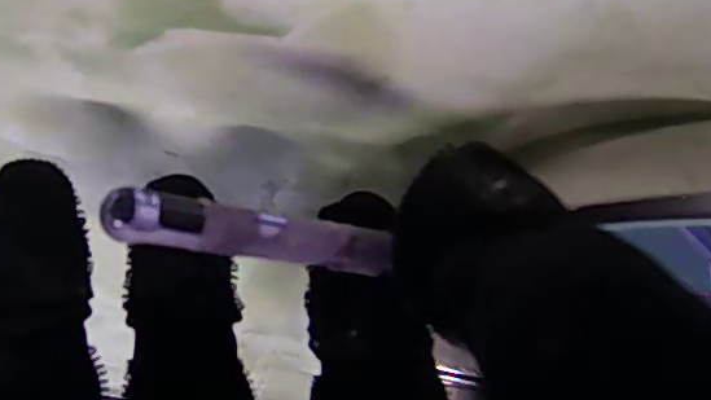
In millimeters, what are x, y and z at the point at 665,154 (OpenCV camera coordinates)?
(45, -7, 121)

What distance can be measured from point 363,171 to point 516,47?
0.145 feet

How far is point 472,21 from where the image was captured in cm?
10.9

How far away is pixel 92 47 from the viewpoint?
0.12 metres

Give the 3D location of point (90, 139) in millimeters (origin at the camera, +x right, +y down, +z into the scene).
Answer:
(-56, -13, 142)

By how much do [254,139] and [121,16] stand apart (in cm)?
4.0

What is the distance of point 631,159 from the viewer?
12.2 cm

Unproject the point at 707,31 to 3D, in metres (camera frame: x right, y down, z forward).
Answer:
(0.046, -0.023, 0.110)

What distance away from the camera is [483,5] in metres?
0.11

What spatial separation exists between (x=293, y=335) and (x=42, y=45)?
17.3cm

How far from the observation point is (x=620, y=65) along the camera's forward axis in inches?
4.60

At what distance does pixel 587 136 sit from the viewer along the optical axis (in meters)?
0.13

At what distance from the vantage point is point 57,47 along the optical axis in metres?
0.12

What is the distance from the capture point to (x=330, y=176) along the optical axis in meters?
0.15

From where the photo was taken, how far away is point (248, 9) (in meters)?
0.11
